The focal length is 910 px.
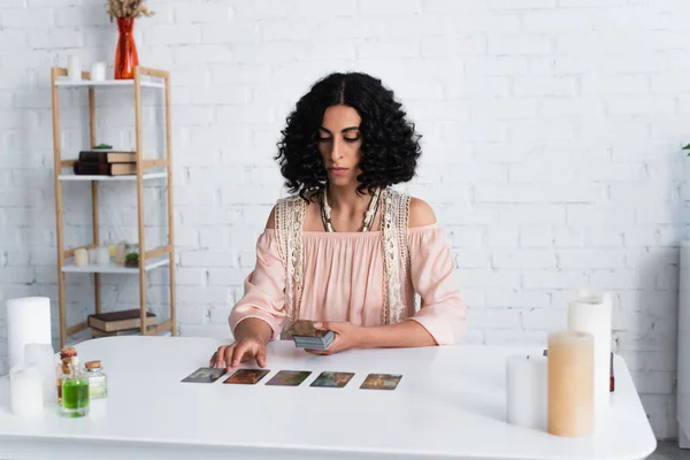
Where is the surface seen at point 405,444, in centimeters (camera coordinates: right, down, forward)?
(10, 34, 144)

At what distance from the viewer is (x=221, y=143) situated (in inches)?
142

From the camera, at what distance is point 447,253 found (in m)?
2.38

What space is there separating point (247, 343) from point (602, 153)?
6.17 feet

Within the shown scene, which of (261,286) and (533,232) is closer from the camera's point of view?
(261,286)

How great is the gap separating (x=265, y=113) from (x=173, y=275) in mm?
745

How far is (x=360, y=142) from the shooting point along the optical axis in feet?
7.92

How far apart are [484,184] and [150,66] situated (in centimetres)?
140

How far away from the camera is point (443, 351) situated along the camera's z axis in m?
2.10

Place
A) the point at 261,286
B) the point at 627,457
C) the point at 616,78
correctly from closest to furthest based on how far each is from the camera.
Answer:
the point at 627,457 → the point at 261,286 → the point at 616,78

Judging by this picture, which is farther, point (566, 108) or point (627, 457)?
point (566, 108)

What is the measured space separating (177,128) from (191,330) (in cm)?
82

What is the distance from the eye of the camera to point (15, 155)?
3768mm

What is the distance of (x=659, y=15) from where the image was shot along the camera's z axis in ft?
10.8

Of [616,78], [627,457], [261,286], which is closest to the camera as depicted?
[627,457]

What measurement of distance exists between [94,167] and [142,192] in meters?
0.22

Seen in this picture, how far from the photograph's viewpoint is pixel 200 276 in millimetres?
3688

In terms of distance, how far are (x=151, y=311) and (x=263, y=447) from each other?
2381 millimetres

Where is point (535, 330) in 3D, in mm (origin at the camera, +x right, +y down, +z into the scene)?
(727, 384, 3484)

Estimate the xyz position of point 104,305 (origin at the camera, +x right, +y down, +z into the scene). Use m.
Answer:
(-1.01, 0.32, 3.82)

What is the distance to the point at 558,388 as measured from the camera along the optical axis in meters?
1.46

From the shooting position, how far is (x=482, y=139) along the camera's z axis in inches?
135

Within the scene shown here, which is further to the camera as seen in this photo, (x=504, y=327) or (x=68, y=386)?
(x=504, y=327)
